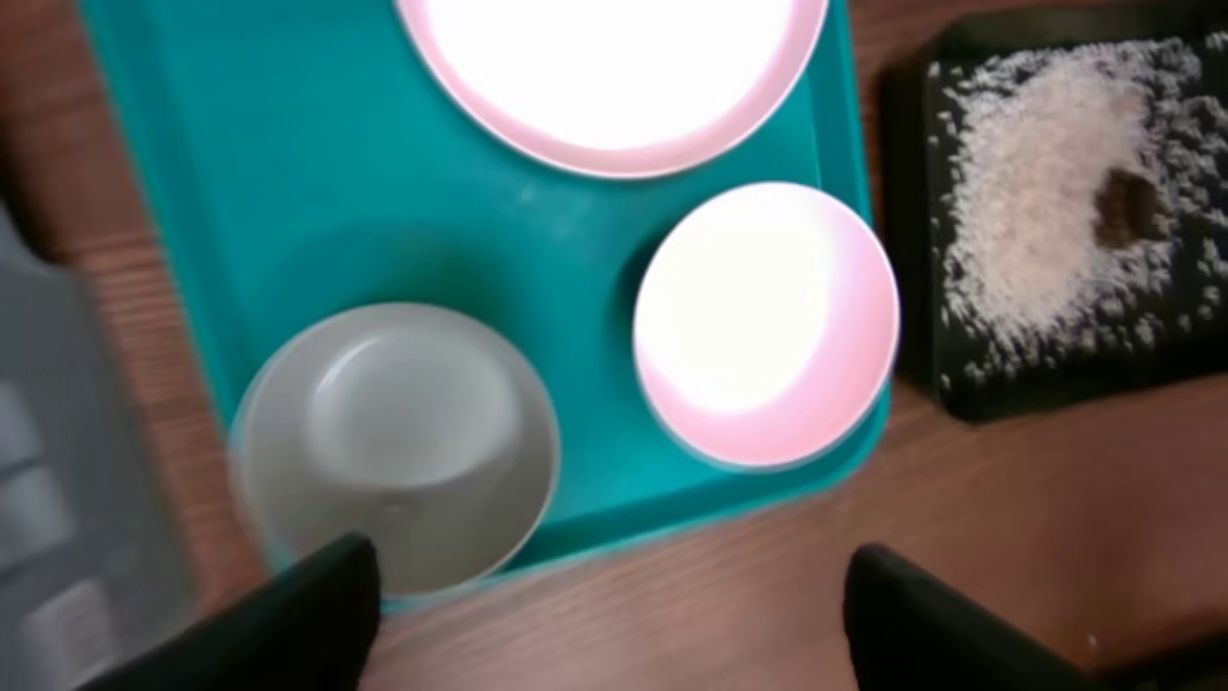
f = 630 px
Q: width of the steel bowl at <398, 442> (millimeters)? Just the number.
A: 122
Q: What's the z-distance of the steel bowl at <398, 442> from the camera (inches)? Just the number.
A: 11.2
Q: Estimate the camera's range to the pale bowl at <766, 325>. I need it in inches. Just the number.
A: 11.8
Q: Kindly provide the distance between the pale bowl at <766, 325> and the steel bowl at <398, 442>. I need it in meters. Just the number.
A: 0.180
